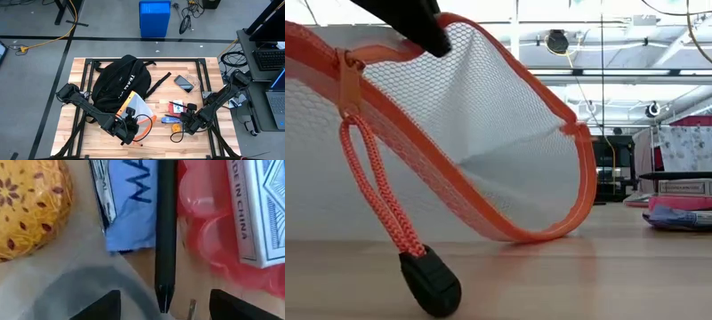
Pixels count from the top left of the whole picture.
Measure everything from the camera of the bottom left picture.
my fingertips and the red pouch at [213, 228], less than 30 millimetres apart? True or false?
False
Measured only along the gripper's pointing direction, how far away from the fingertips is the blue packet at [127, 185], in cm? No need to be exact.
2 centimetres
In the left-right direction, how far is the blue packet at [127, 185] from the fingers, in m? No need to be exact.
0.02 metres left
